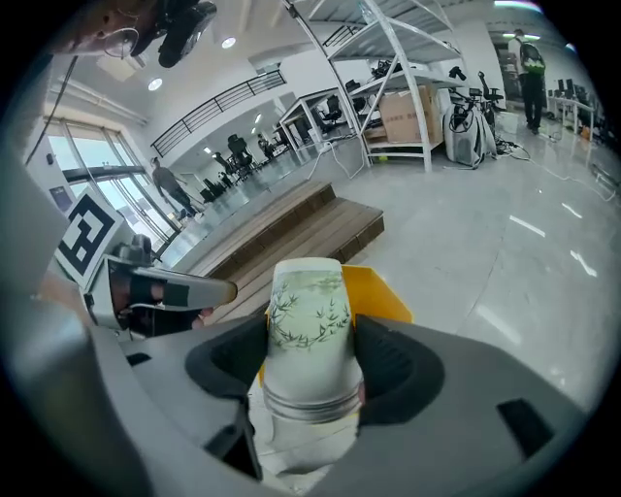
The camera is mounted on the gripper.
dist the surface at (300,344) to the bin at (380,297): 17.9 cm
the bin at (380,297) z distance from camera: 20.9 cm
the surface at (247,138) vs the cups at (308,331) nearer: The cups at (308,331)
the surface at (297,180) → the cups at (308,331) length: 111.3 cm
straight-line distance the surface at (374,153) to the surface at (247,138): 603.4 cm
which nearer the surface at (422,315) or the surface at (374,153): The surface at (422,315)
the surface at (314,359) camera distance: 7.2 cm
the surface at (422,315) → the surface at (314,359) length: 44.3 cm
